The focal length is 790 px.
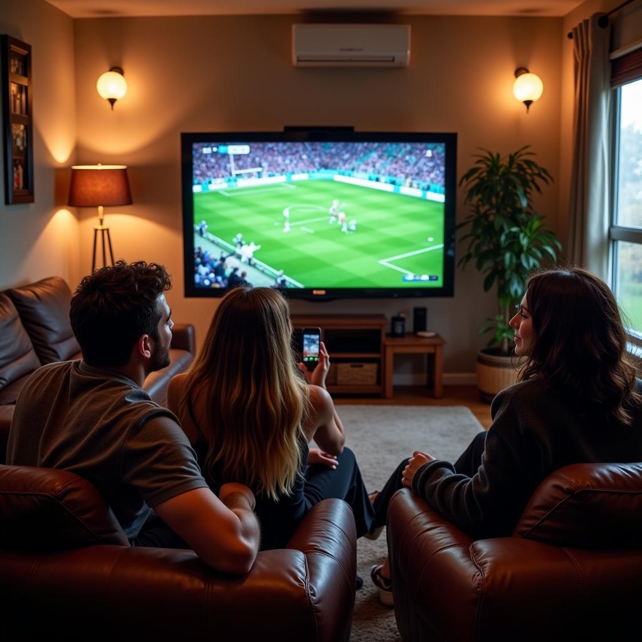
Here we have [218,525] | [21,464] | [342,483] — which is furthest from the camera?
[342,483]

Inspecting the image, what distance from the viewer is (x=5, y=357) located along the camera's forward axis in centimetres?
379

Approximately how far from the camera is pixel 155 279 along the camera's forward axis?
165 centimetres

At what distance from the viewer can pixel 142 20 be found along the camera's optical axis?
545cm

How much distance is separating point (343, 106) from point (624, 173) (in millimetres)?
1935

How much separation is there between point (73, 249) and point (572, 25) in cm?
374

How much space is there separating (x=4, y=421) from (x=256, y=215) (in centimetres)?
280

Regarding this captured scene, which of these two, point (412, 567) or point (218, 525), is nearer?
point (218, 525)

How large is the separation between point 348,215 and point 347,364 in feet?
3.34

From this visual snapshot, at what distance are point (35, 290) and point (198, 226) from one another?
54.8 inches

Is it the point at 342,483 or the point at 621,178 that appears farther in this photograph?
the point at 621,178

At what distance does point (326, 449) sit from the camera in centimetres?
234

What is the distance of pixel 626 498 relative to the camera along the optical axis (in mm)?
1465

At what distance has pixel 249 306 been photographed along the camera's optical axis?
72.3 inches

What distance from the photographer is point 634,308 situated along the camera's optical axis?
457 cm

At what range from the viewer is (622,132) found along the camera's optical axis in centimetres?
471

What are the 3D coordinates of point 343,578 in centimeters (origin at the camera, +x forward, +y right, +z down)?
(159, 5, 52)

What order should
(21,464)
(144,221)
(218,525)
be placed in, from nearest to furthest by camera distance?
(218,525) → (21,464) → (144,221)

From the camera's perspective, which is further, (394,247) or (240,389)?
(394,247)

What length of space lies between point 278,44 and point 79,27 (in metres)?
1.38

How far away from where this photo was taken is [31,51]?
15.6 feet

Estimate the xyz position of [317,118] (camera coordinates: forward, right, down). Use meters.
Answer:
(5.52, -0.02, -1.42)

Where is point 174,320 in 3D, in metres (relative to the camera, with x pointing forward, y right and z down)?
(5.84, -1.08, -0.01)
